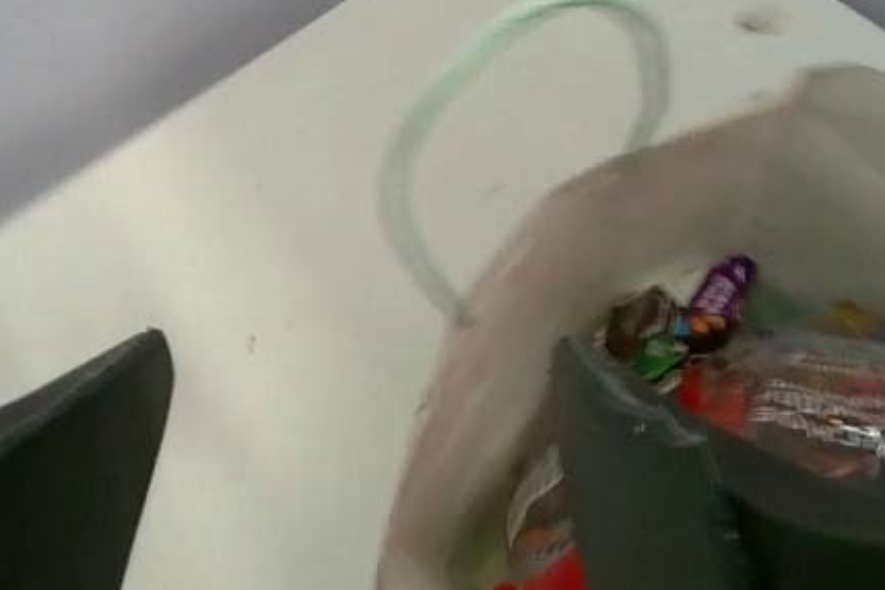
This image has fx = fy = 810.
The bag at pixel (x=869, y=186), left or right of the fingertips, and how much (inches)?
right 6.7
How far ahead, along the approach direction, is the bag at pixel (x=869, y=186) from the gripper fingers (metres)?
0.116
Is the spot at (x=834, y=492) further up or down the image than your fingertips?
down
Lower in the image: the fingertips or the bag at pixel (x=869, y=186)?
the fingertips
